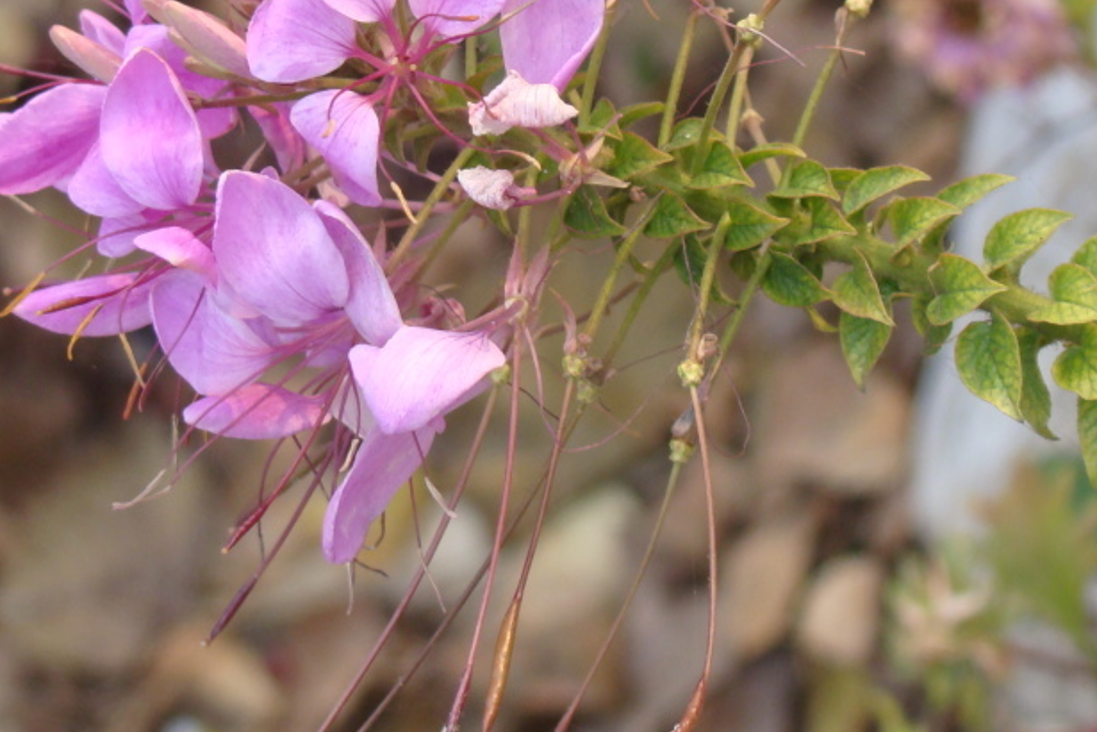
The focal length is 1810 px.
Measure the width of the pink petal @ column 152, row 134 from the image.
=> Roughly 1.3 cm.
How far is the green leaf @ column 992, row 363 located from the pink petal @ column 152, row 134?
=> Roughly 11.2 cm.
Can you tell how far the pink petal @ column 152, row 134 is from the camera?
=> Roughly 23.7 cm.
